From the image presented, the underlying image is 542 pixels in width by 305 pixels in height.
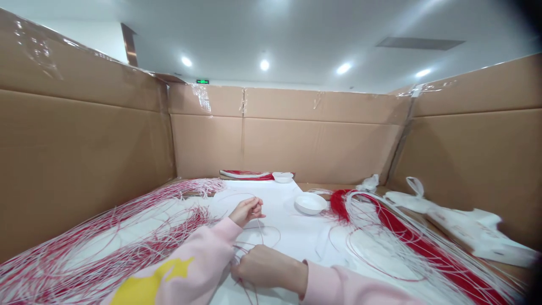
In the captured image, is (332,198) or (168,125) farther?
(168,125)

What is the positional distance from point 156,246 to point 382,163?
1.012 m

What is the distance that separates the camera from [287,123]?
65.5 cm

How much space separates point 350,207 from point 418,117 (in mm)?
640

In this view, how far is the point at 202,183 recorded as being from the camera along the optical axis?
2.028 feet

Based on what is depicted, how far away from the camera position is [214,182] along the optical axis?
63.8 cm

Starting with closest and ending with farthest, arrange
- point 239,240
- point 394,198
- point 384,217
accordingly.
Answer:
point 239,240, point 384,217, point 394,198

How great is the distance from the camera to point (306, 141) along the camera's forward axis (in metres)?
0.687

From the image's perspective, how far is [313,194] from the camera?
538 mm

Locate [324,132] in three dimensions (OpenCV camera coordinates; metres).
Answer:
(0.298, -0.129, 0.669)

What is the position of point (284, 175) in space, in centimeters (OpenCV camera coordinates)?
(11.0, 17.5, 74.8)

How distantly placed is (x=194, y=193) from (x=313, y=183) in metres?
0.618

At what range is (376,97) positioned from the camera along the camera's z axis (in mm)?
627

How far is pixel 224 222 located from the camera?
29.4cm

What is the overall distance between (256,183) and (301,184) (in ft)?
0.823

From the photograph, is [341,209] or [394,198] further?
[394,198]

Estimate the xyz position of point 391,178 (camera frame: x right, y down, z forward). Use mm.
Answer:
(727, 207, 767)

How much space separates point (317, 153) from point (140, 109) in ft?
2.663

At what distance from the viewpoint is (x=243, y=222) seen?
31.2 cm

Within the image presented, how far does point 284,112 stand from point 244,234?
637 mm

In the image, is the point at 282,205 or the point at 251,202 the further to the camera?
the point at 282,205

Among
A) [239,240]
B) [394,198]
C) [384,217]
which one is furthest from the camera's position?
[394,198]

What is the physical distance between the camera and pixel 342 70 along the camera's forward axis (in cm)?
362.2
